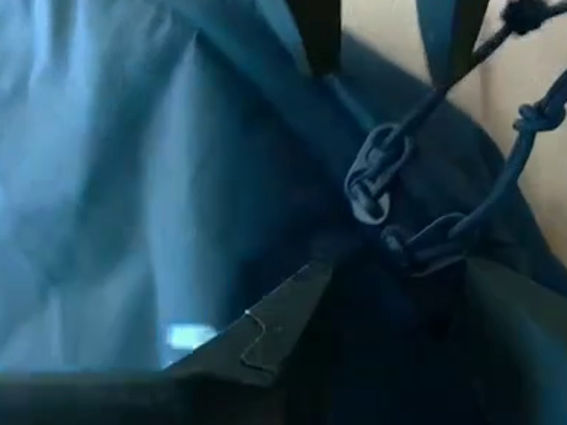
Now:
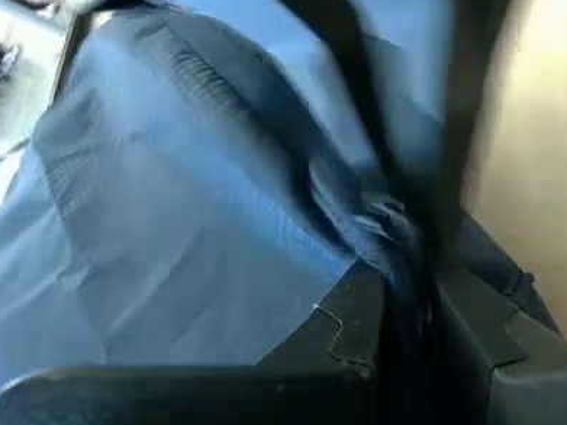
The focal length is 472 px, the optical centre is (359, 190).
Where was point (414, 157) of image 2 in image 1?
moved
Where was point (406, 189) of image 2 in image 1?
moved
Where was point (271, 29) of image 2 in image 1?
out of view
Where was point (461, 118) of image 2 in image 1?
moved
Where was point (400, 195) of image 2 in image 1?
moved
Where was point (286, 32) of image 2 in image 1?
out of view
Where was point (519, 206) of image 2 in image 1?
out of view
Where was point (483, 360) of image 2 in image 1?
on the gripper
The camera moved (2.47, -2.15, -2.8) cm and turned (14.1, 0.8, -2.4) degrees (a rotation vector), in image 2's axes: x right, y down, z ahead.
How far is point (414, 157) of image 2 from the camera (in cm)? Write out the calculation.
Same point in image 1: it moved, so can't triangulate
Depth by eye ≈ 9.6 cm
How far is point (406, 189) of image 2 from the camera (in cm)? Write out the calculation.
Same point in image 1: it moved, so can't triangulate
Depth by eye ≈ 9.8 cm
